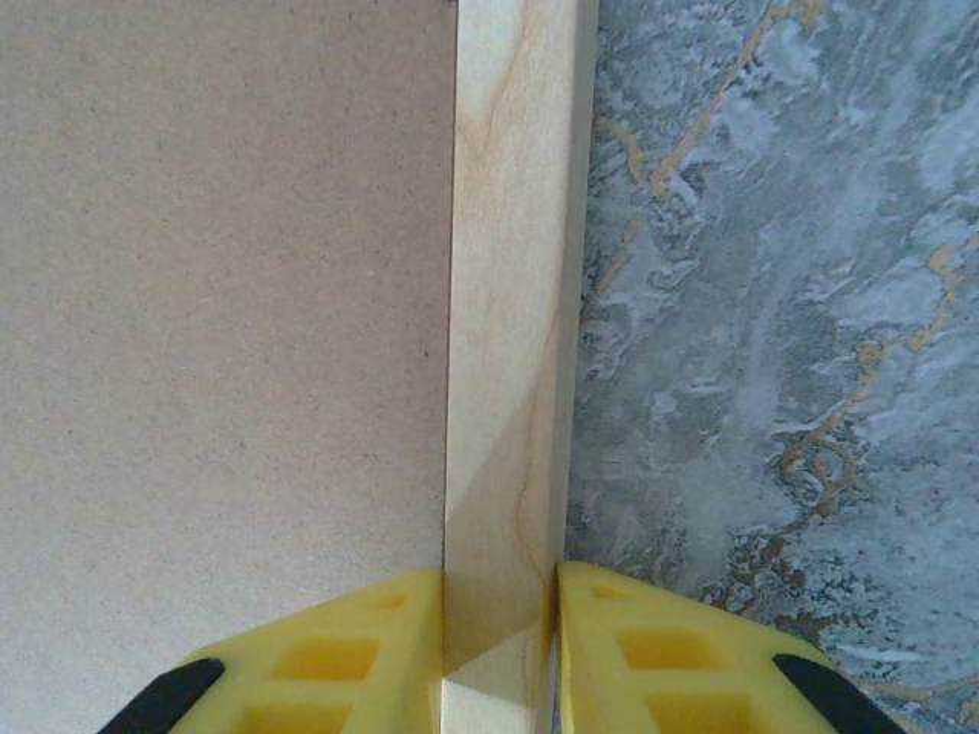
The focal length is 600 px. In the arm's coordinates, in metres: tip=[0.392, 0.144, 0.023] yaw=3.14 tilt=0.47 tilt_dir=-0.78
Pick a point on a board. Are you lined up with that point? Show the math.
Board: pixel (525, 72)
Going straight down, the gripper lands at: (498, 593)
Gap right in the picture ~ 0.007 m
Gap up in the picture ~ 0.075 m
Picture right, in the arm's axes = (cos(yaw), sin(yaw)) = (cos(3.14), sin(3.14)) = (-1.000, 0.002)
Picture up, in the arm's axes = (-sin(yaw), cos(yaw)) = (-0.002, -1.000)
Move = gap right * picture right + gap up * picture up = 0.007 * (-1.000, 0.002) + 0.075 * (-0.002, -1.000) = (-0.007, -0.075) m
Target = tip + move = (0.392, 0.144) + (-0.007, -0.075) = (0.385, 0.069) m
Distance to move = sqrt((-0.007)**2 + (-0.075)**2) = 0.075 m
Lined up (within 0.02 m)? 0.075 >= 0.02, so no
